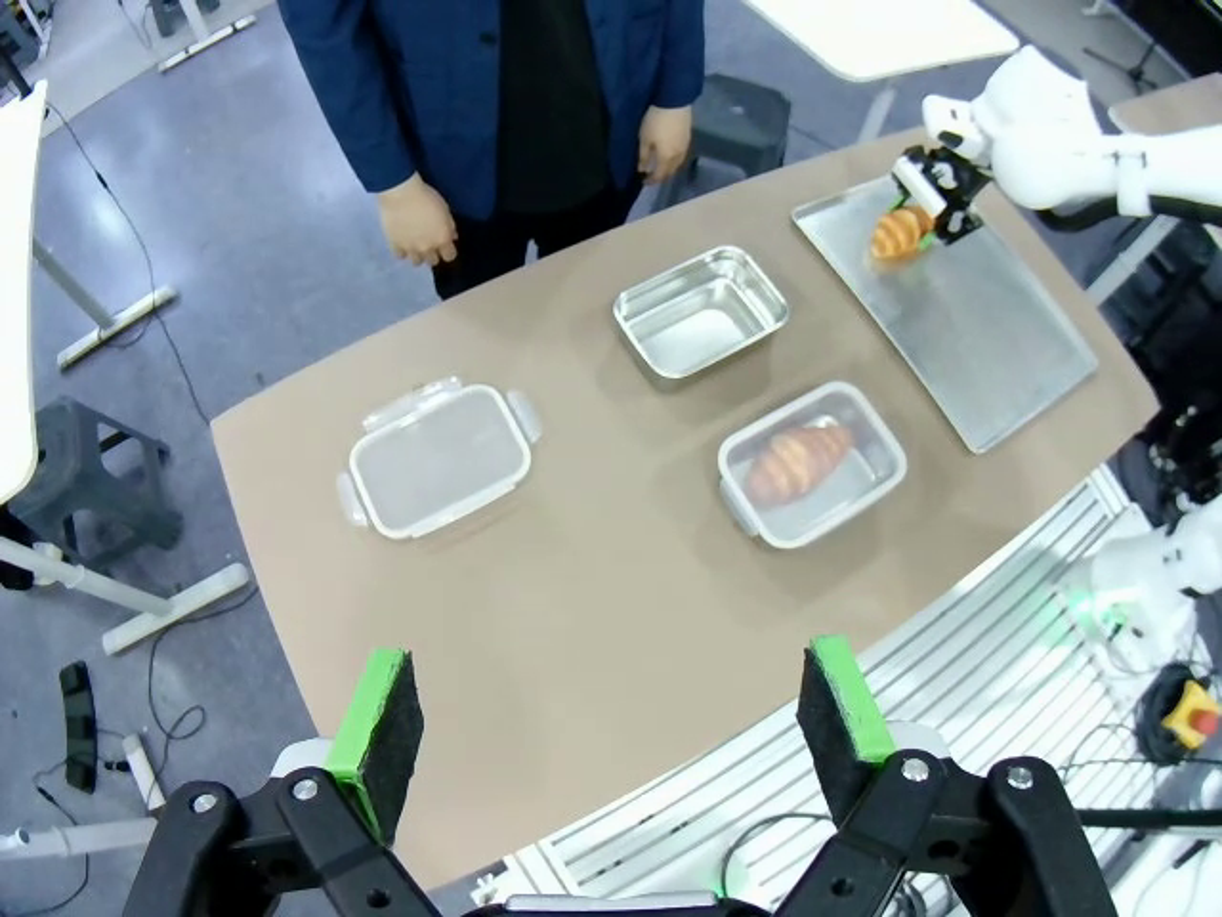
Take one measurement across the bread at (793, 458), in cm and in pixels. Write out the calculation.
True span ≈ 7.1 cm
Edges: (772, 437), (818, 483)
Apparent span = sqrt((818 - 772)^2 + (483 - 437)^2) = 65 px
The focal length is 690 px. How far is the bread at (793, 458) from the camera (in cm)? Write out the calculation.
Distance from the camera = focal length * true span / apparent span = 690 * 7.1 / 65 = 75.4 cm
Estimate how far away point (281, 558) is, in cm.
70.4
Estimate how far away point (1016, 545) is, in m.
0.877
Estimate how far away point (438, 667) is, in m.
0.671
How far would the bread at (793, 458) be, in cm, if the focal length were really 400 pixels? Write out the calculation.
Distance from the camera = focal length * true span / apparent span = 400 * 7.1 / 65 = 43.7 cm
